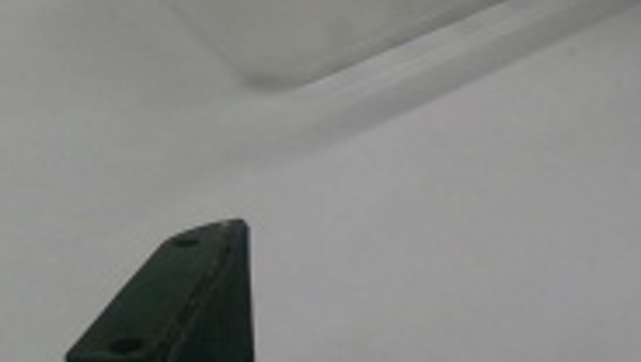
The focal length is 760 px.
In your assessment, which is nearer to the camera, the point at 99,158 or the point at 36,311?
the point at 36,311

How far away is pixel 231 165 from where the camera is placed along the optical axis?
0.776ft

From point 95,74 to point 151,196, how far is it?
6.7cm

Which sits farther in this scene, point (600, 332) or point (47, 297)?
point (47, 297)

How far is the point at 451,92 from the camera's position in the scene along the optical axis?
0.256 metres

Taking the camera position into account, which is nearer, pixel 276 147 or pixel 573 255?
pixel 573 255

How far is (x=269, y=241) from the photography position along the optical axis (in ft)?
0.702

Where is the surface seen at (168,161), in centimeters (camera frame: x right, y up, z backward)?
(-4.6, 0.6, -24.0)

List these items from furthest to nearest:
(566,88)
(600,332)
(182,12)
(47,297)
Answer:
(182,12)
(566,88)
(47,297)
(600,332)

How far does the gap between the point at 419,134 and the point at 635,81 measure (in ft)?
0.265

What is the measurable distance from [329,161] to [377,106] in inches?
1.21

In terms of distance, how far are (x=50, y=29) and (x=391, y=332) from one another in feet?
0.604

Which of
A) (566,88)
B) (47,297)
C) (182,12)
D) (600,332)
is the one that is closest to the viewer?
(600,332)

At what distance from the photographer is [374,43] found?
266mm

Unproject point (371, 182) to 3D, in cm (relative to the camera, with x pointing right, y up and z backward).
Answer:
(1.6, -0.1, -22.8)

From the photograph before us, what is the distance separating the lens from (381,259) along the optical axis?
20.7cm

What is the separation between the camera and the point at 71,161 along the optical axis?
0.243m

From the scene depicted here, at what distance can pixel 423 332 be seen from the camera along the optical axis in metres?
0.188

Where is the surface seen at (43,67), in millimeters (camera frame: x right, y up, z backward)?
(-96, 39, -278)

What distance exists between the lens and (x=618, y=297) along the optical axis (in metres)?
0.192

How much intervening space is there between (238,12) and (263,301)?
0.302ft

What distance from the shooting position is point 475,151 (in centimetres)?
23.5

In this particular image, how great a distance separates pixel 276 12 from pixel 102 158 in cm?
7.0
